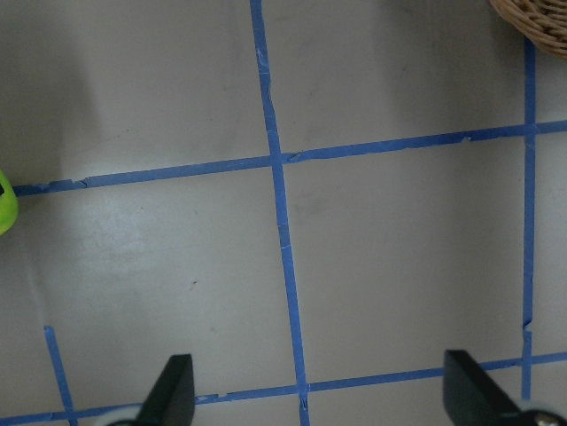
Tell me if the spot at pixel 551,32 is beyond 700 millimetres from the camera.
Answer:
No
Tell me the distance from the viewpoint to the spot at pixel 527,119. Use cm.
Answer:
Roughly 37.7 centimetres from the viewpoint.
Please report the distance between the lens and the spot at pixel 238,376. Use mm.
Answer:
The camera is 427 millimetres from the spot at pixel 238,376.
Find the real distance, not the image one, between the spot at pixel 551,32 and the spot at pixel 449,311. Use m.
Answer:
It comes to 0.262 metres.
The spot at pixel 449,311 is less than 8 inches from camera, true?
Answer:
No
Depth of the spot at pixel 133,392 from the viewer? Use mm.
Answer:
I'd say 429 millimetres.
